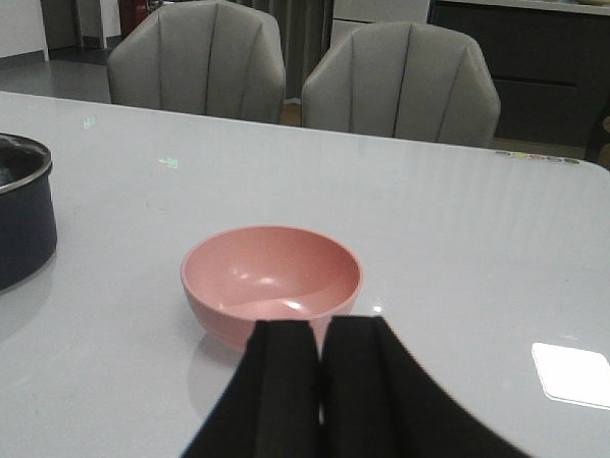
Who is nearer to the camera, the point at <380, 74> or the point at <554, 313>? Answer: The point at <554, 313>
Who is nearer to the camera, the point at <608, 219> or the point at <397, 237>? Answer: The point at <397, 237>
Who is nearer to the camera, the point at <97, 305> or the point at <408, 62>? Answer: The point at <97, 305>
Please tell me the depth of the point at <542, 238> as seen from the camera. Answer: 0.593 meters
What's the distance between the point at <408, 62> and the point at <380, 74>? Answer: 0.077 meters
